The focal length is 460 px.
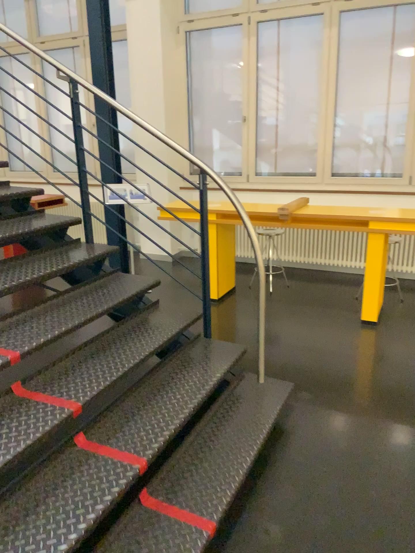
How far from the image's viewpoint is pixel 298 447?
7.56 ft

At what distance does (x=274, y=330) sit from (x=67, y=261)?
1788 millimetres

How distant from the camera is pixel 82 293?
8.29ft

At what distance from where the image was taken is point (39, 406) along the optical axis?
1.78 meters

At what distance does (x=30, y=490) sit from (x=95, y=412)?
632 millimetres

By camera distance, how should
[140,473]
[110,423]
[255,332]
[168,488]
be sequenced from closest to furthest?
1. [140,473]
2. [168,488]
3. [110,423]
4. [255,332]

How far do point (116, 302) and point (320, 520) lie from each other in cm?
144

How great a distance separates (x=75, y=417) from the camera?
2.09 metres

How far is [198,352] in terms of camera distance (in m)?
2.64

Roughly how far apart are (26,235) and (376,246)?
8.34 ft

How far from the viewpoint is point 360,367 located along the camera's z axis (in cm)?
306

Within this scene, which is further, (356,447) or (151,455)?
(356,447)

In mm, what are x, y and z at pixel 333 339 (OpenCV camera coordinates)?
(965, 525, 3518)

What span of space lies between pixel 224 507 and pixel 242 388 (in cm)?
80

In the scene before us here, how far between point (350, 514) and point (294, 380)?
1081 millimetres

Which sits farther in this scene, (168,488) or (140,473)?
(168,488)

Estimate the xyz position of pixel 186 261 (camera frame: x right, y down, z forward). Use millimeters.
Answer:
(-127, -56, 2834)

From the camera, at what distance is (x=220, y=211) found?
4227mm

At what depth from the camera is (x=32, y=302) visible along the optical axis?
235 centimetres

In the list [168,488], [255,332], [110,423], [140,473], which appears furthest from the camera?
[255,332]

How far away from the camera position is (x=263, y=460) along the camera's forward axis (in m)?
2.21

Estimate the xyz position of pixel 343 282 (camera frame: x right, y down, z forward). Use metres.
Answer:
(1.42, 0.13, 4.77)
